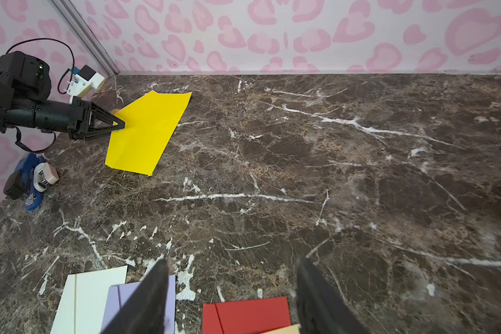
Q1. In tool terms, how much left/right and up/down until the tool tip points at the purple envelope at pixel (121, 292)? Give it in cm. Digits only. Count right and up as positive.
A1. [-16.6, -25.3]

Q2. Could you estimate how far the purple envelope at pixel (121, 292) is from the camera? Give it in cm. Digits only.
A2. 34.1

